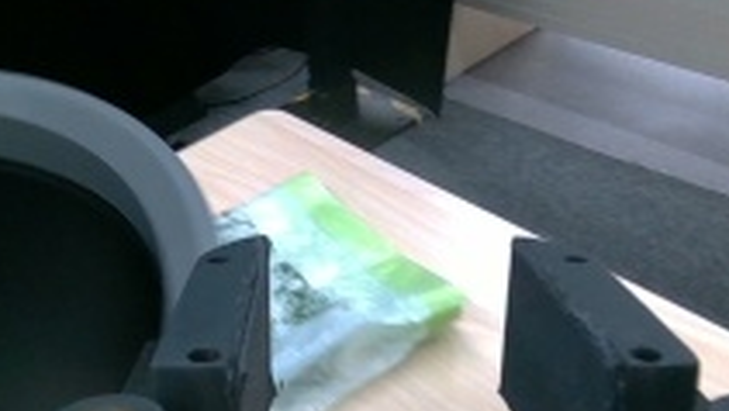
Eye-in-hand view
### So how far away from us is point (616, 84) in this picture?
2.04m

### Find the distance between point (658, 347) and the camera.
0.08m

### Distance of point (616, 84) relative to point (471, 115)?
0.41m

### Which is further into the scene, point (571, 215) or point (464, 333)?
point (571, 215)

